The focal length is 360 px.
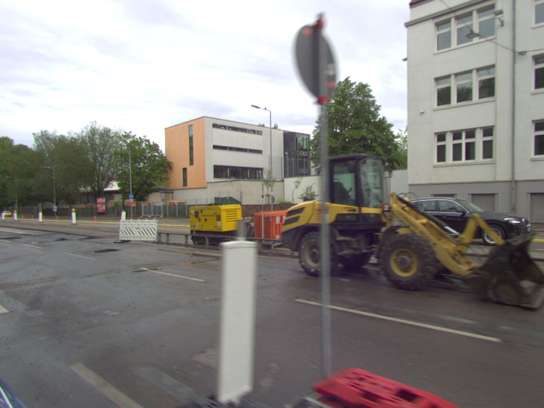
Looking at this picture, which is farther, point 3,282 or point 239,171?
point 239,171

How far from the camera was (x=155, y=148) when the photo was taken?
58.9 meters

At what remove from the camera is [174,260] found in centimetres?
1092

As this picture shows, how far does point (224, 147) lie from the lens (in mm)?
55989

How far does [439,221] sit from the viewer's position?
22.8ft

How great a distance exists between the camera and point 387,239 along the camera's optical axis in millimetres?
7404

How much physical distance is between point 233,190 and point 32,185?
5256 centimetres

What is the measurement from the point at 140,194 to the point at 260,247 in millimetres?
48024

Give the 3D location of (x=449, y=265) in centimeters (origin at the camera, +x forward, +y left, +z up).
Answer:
(644, -323, -109)

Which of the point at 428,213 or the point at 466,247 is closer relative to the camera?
the point at 466,247

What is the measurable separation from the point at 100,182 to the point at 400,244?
70.1 meters

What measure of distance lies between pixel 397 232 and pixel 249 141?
53.6m

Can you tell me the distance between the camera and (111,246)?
15.9m

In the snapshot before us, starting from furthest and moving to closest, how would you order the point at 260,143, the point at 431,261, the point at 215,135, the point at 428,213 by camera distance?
the point at 260,143
the point at 215,135
the point at 428,213
the point at 431,261

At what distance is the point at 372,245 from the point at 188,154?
51.7m

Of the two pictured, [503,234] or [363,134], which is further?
[363,134]

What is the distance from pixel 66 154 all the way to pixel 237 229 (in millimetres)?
63627

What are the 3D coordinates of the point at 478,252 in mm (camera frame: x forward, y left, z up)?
(6228, -3640, -821)

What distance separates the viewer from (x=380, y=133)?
45.9m

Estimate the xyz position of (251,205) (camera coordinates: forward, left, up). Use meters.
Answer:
(41.51, 2.33, -0.21)

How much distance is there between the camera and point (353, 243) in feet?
25.3

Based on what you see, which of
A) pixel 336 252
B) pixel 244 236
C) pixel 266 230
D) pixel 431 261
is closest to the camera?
pixel 431 261

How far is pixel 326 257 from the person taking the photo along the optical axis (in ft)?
25.4
